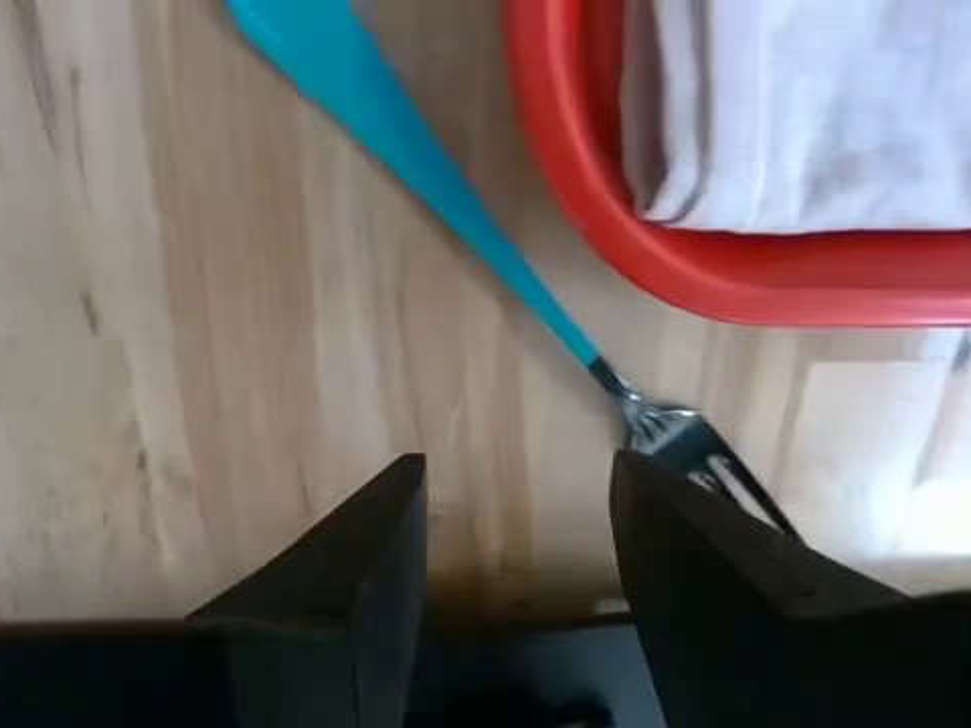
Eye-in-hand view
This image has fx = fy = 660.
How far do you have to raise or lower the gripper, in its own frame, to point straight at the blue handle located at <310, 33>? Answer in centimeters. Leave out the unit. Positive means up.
7.3
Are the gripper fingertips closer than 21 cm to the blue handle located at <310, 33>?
yes
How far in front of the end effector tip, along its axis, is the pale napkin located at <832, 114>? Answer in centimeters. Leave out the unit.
5.6
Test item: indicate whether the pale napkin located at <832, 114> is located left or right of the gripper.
right
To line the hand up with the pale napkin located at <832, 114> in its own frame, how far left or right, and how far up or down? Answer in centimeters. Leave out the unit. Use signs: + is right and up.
7.1, 5.8
